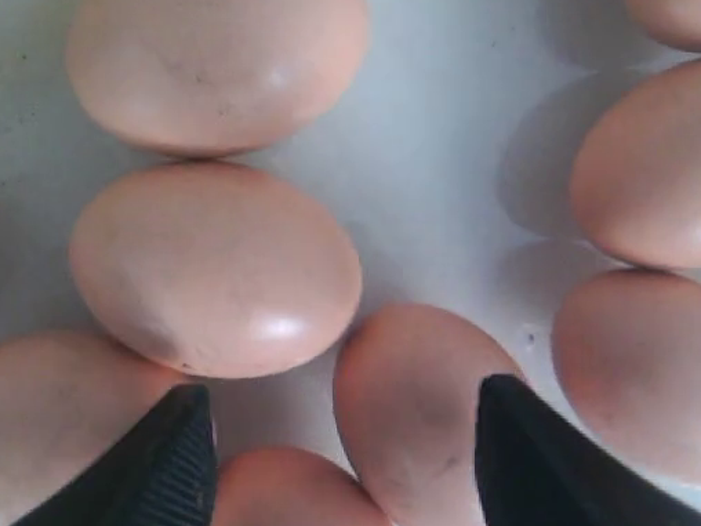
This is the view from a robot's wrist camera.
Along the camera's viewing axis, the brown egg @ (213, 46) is five inches out.
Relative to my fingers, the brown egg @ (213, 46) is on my left.
